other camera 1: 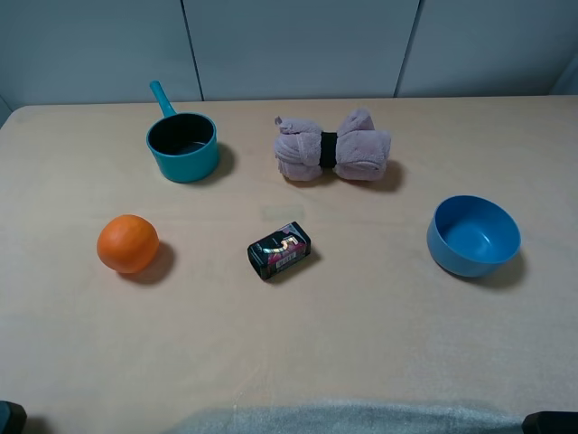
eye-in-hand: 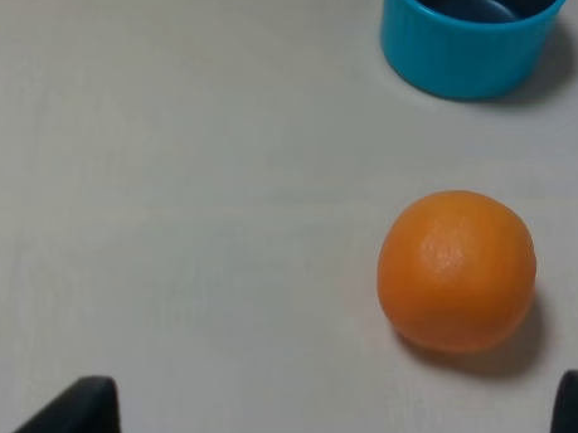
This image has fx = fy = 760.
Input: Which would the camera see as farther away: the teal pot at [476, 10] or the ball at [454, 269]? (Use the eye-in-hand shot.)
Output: The teal pot.
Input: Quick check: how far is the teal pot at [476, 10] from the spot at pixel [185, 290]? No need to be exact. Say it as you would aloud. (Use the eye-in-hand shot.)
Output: Eleven inches.
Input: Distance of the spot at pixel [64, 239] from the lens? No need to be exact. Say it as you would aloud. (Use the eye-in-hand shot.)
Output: Seventeen inches.
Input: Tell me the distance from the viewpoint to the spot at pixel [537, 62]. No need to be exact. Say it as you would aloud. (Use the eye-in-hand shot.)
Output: Nineteen inches.
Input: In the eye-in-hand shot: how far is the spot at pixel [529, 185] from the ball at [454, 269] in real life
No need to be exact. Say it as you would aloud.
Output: Five inches.
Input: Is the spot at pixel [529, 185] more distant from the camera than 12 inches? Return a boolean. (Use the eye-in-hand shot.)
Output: True
